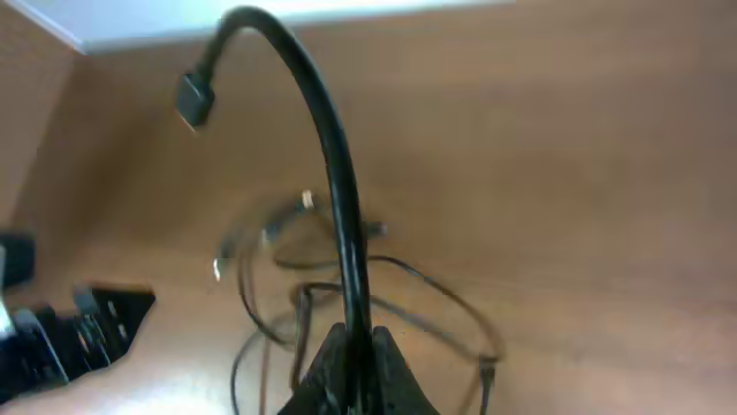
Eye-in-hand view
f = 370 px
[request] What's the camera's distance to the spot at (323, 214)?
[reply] 51.9 centimeters, roughly.
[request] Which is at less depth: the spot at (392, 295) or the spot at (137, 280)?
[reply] That's the spot at (392, 295).
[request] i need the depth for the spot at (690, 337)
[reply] Somewhere near 35.3 centimeters.
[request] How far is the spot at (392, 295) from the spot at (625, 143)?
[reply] Looks like 32.2 centimeters.
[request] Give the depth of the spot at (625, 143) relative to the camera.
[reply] I'd say 42.3 centimeters.
